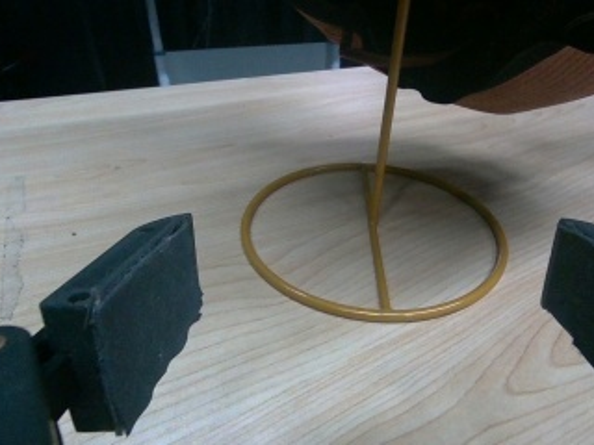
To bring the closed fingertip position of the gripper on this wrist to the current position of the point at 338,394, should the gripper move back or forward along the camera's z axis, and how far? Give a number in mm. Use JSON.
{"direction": "forward", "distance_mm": 45}

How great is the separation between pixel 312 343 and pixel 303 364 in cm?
1.2

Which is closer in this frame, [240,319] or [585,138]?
[240,319]

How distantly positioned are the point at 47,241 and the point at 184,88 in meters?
0.31

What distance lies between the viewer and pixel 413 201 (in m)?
0.28

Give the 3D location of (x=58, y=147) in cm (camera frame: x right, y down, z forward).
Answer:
(-19.7, -6.2, 35.3)

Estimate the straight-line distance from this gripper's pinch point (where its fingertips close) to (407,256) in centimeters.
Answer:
12.4

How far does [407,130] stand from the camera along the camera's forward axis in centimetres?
39.0

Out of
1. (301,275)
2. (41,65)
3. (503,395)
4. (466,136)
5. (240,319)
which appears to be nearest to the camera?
(503,395)

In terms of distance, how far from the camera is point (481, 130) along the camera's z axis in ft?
1.29

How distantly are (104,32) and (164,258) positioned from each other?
1.67 meters

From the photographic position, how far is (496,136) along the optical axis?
14.97 inches

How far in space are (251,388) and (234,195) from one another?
153 millimetres

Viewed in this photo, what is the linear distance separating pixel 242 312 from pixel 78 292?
13.2 cm

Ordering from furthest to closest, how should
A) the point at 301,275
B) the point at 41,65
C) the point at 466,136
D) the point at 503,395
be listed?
the point at 41,65 > the point at 466,136 > the point at 301,275 > the point at 503,395

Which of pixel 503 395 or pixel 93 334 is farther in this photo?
pixel 503 395

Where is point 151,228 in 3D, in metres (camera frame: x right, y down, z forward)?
(-0.030, 0.001, 0.088)

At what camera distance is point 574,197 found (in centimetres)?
28.2

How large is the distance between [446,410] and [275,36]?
7.185 feet

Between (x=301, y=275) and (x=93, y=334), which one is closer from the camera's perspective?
(x=93, y=334)

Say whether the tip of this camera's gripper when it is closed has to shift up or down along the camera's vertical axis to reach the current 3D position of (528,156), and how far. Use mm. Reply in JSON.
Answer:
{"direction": "up", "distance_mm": 67}

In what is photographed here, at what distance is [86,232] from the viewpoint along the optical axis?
24.9 centimetres

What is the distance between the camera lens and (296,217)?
0.858 ft

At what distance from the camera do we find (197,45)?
1.88m

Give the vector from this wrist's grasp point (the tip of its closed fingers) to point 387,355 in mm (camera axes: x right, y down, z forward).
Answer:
(19, 50, 60)

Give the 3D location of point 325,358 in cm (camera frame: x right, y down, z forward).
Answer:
(1.2, 5.8, 17.1)

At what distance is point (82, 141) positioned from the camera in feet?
1.18
